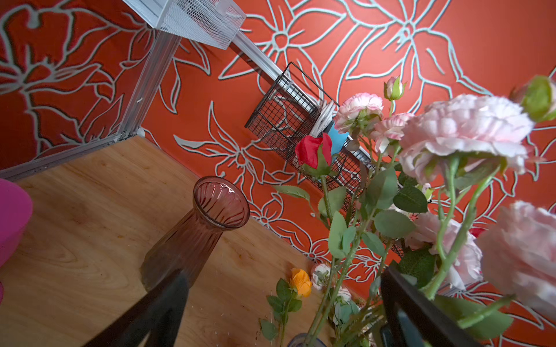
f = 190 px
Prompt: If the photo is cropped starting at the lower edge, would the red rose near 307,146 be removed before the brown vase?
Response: no

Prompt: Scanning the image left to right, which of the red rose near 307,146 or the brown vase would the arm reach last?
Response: the red rose

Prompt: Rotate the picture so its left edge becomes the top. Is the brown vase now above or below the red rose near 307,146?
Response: above

